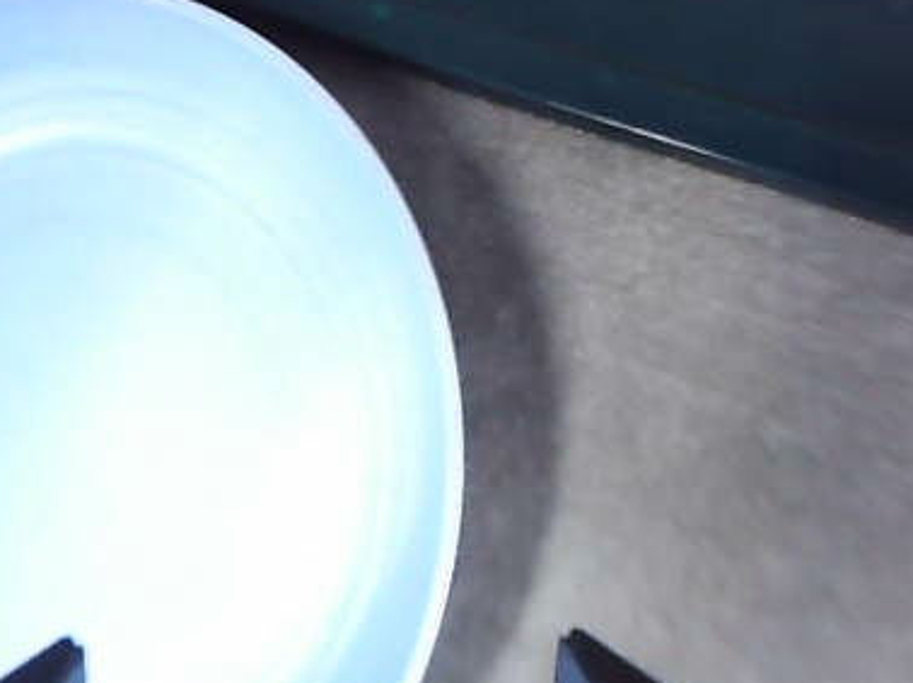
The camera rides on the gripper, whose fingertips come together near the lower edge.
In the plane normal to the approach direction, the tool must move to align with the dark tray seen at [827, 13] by 3.5 inches right and 2.6 inches up.
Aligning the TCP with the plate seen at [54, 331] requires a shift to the left.
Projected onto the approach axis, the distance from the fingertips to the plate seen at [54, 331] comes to 5.1 inches.
